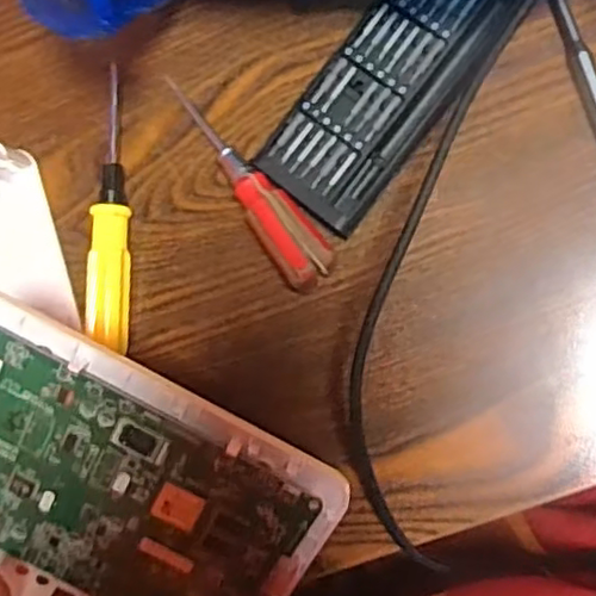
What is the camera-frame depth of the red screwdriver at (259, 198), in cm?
37.6
